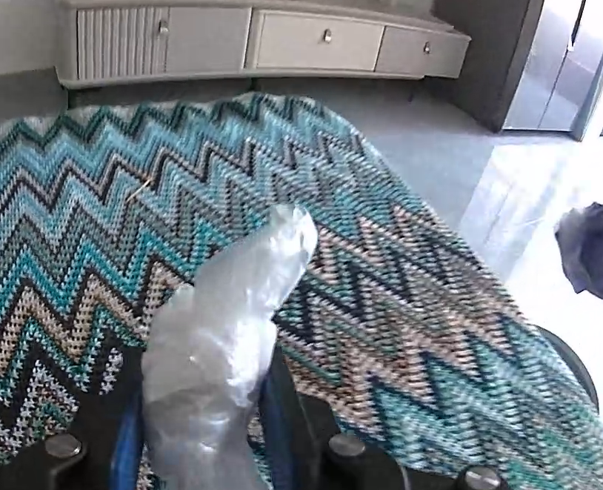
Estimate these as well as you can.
**Question:** I want to know how far the spot at column 254, row 208 is from the camera. Answer in feet.
**Answer:** 1.2 ft, roughly.

**Question:** I want to know how far the spot at column 399, row 102 is from the camera. Answer in feet.
**Answer:** 6.6 ft, roughly.

**Question:** I want to know how far the spot at column 482, row 4 is from the camera. Answer in feet.
**Answer:** 6.2 ft, roughly.

**Question:** I want to know how far the spot at column 43, row 380 is from the camera. Answer in feet.
**Answer:** 0.7 ft, roughly.

**Question:** I want to know how far the spot at column 204, row 111 is from the camera. Answer in feet.
**Answer:** 1.5 ft, roughly.

